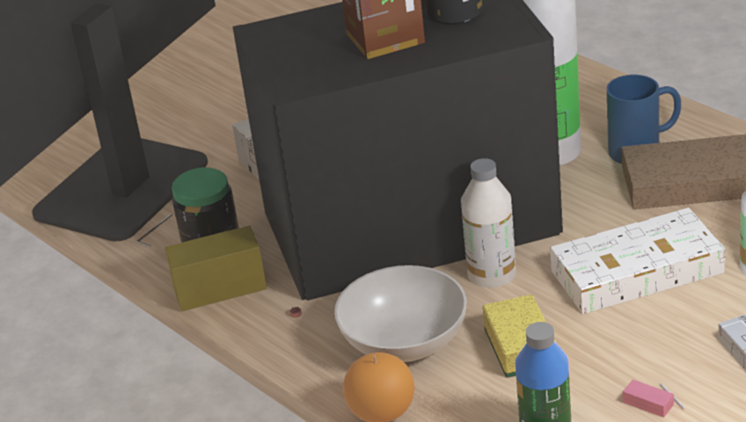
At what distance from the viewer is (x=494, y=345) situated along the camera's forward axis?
6.336 ft

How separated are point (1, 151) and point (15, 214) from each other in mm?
260

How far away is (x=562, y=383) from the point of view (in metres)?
1.760

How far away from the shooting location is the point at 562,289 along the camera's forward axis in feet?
6.649

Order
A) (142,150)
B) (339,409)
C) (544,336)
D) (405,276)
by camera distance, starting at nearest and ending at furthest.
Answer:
(544,336) → (339,409) → (405,276) → (142,150)

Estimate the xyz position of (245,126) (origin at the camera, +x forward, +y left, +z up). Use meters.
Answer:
(2.299, 0.177, 0.118)

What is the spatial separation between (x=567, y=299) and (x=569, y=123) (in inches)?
12.14

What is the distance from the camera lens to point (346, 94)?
75.48 inches

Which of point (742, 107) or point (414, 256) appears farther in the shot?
point (742, 107)

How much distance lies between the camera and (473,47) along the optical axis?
1.959 meters

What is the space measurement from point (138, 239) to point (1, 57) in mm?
320

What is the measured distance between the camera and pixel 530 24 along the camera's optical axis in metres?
1.992

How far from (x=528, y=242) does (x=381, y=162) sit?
0.248 metres

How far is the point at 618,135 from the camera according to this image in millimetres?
2212

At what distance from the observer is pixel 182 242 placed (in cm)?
215.5

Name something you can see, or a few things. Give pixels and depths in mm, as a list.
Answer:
- bowl (401, 311): 2013 mm
- jar (203, 204): 2102 mm

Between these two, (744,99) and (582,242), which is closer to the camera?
(582,242)

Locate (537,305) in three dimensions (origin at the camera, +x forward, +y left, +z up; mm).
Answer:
(1947, -193, -111)
